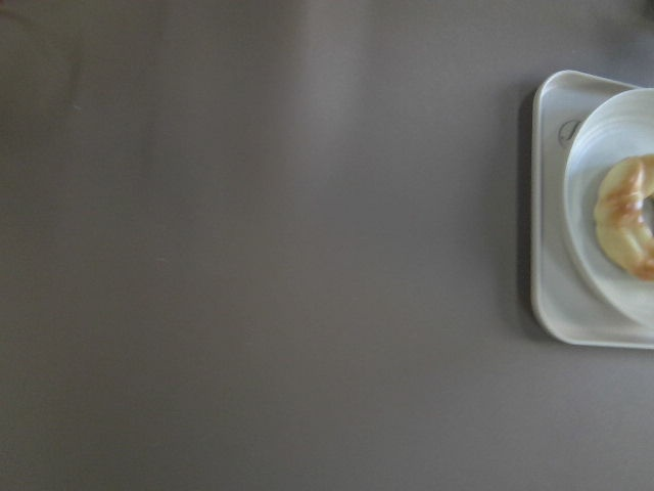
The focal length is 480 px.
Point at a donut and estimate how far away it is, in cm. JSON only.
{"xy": [625, 239], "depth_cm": 35.6}
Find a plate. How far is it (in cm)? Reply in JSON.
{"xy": [616, 132], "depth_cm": 38.2}
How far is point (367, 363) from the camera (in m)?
0.310
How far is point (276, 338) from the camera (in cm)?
29.3
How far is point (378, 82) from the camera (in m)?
0.324
